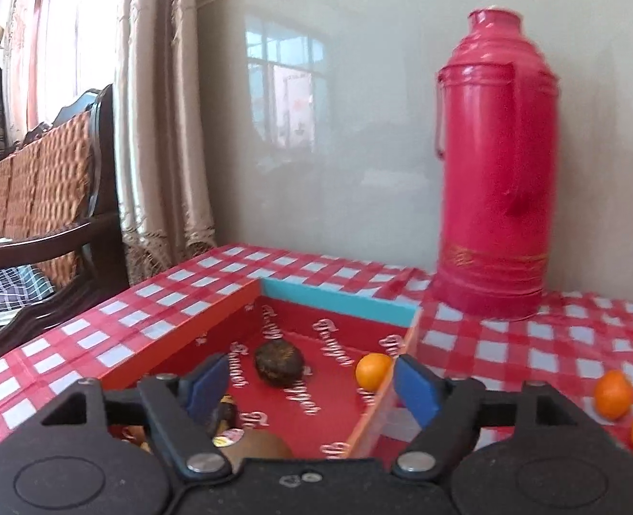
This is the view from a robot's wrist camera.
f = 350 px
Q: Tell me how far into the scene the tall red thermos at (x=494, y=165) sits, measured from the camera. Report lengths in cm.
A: 32.7
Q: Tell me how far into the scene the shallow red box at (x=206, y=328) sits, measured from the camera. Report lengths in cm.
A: 29.5
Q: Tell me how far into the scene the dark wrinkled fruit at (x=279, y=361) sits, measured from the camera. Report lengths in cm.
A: 28.0
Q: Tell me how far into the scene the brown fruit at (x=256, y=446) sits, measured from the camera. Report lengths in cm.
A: 17.4
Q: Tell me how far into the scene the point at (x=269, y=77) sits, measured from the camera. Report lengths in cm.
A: 59.0
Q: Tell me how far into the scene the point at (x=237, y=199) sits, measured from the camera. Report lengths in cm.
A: 70.1
